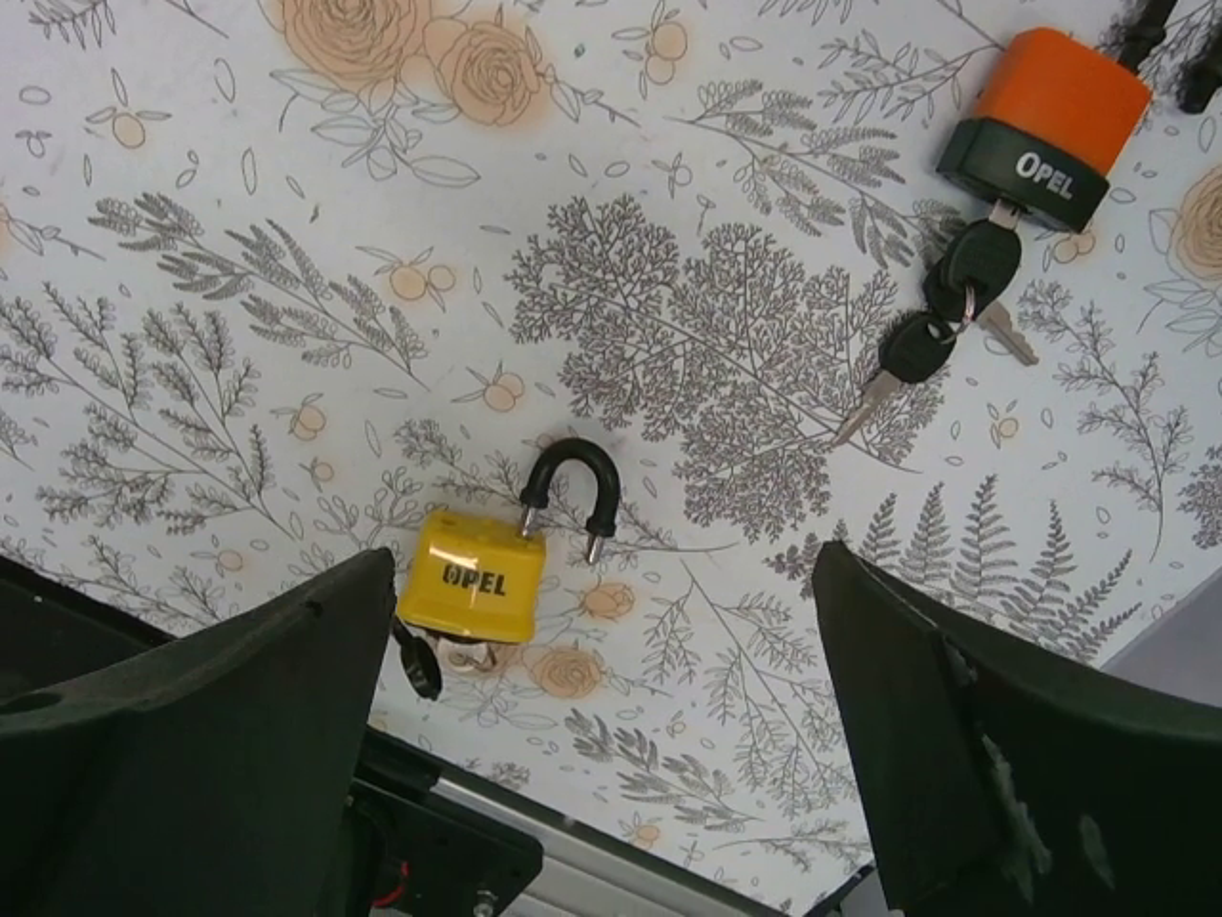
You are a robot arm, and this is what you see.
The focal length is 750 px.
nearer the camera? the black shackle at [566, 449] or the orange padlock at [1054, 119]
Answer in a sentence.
Between the black shackle at [566, 449] and the orange padlock at [1054, 119], the one closer to the camera is the orange padlock.
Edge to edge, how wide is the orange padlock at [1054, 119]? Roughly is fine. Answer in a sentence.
The span of the orange padlock at [1054, 119] from edge to edge is 4 centimeters.
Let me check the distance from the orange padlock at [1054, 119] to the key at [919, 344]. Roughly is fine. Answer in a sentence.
The straight-line distance between the orange padlock at [1054, 119] and the key at [919, 344] is 7 centimeters.
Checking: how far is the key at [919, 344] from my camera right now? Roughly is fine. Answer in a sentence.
The range from the camera to the key at [919, 344] is 25 centimeters.
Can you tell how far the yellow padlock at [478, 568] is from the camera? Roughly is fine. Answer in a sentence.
From the lens, the yellow padlock at [478, 568] is about 26 centimeters away.
